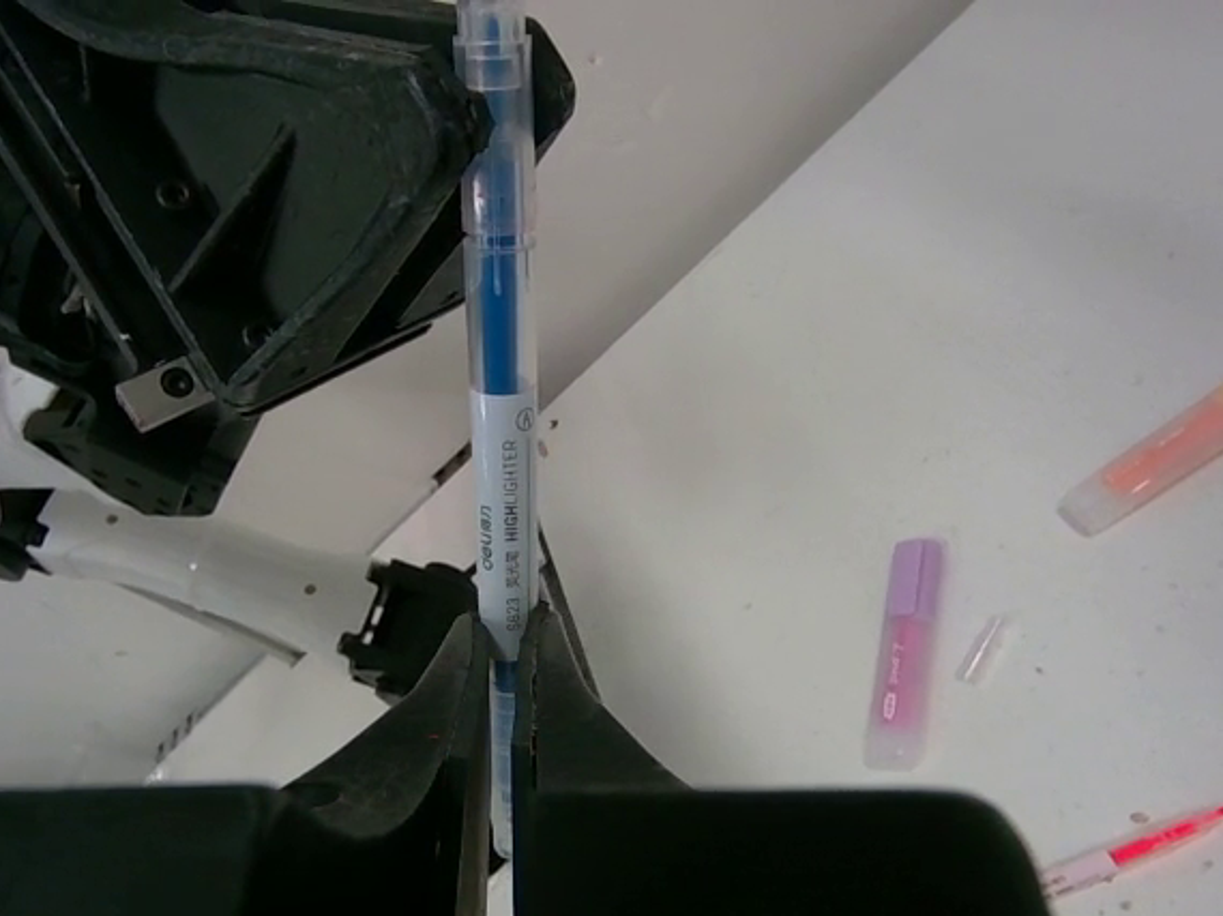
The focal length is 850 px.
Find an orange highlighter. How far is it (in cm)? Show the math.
Location: (1191, 438)
Endpoints: (1138, 442), (1168, 486)
Span in pixels = √((1168 − 1138)² + (486 − 442)²) = 53 px
Actual span ≈ 2.3 cm
Distance from the camera = focal length × actual span ÷ span in pixels = 850 × 2.3 ÷ 53 = 36.9 cm
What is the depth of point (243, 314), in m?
0.158
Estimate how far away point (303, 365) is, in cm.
15.7
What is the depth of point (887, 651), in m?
0.420
